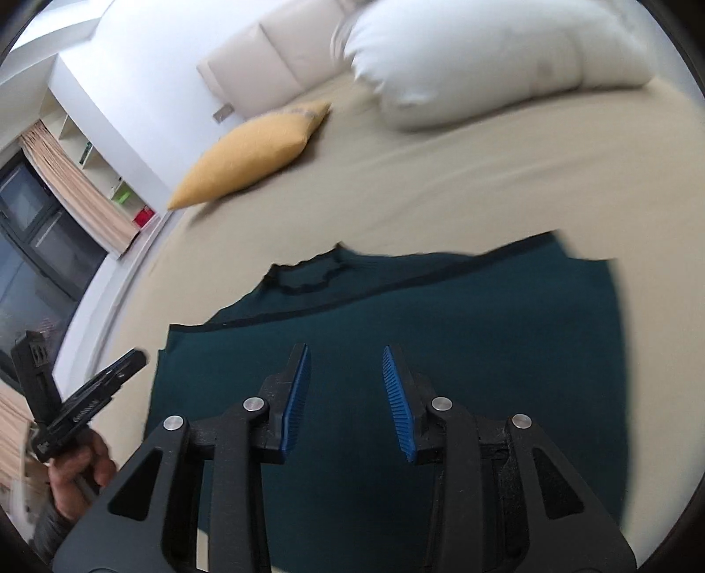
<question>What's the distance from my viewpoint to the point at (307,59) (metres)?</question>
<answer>1.096 m</answer>
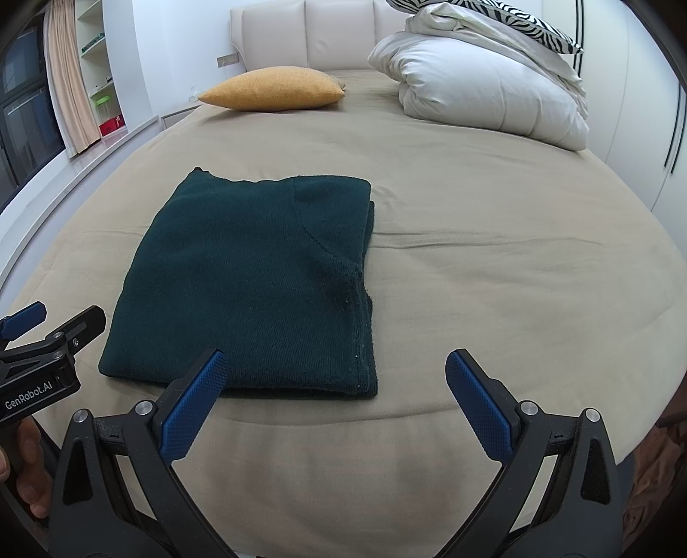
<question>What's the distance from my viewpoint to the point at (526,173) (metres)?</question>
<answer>0.372 m</answer>
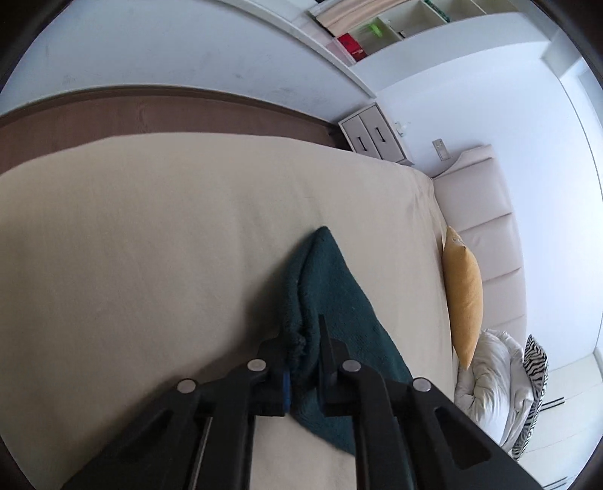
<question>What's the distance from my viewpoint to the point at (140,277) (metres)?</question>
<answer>0.070 m</answer>
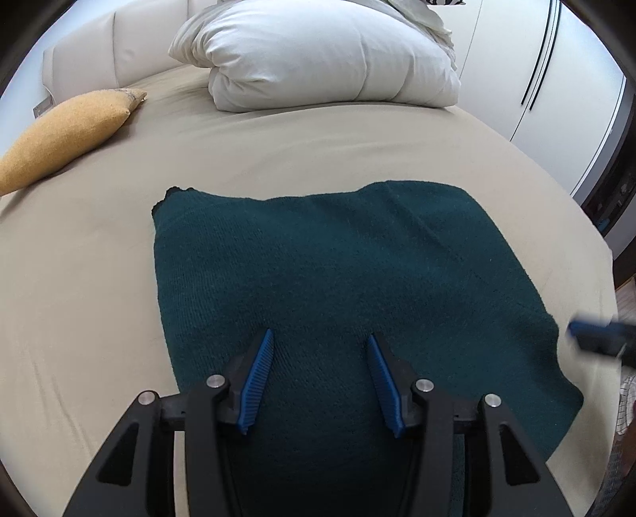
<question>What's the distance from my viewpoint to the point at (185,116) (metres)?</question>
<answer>0.333 m</answer>
